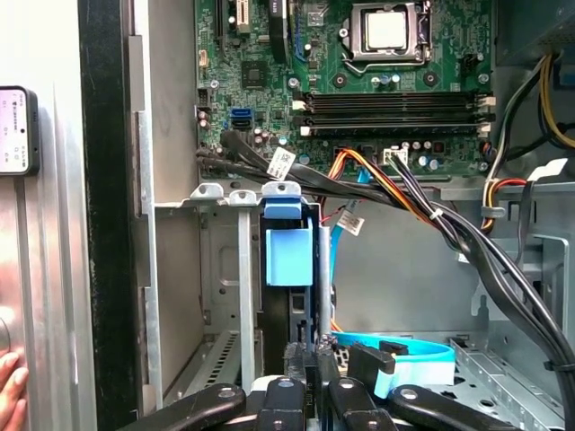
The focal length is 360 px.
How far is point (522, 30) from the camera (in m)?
0.265
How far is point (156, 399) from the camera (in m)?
0.159
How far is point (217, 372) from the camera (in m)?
0.236
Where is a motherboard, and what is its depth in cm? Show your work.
Location: (316, 78)
Edges: (198, 90), (490, 90)
Size in pixels = 490 − 198 = 292 px
Actual size ≈ 24.2 cm
Distance = focal length × actual size / size in pixels = 360 × 24.2 / 292 = 29.8 cm
